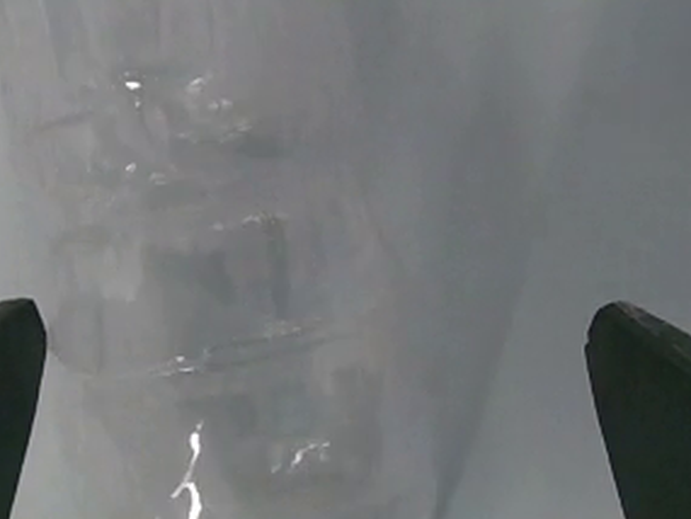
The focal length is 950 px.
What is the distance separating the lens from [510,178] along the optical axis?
0.188 m

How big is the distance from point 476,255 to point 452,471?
0.144 ft

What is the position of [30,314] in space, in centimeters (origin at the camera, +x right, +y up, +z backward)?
(-4.8, -0.8, -14.4)

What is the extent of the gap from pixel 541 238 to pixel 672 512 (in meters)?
0.080

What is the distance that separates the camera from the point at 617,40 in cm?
18.2

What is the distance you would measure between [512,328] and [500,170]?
0.031 m

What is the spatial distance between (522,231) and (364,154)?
0.115ft

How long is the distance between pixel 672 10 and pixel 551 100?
28mm

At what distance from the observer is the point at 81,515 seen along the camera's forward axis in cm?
21.1

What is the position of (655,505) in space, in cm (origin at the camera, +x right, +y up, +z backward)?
(3.9, -3.1, -12.1)

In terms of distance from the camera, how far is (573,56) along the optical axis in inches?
7.23

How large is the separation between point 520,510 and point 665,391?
0.083 m

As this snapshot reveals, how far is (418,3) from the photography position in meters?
0.188

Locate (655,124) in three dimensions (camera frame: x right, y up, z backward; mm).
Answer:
(59, 26, -182)

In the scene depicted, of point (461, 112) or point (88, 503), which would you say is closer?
point (461, 112)

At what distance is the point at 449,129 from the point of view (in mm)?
189

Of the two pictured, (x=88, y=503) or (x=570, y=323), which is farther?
(x=88, y=503)

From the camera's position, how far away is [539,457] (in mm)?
191

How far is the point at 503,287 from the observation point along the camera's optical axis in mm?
190

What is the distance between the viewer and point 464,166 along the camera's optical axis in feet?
0.620
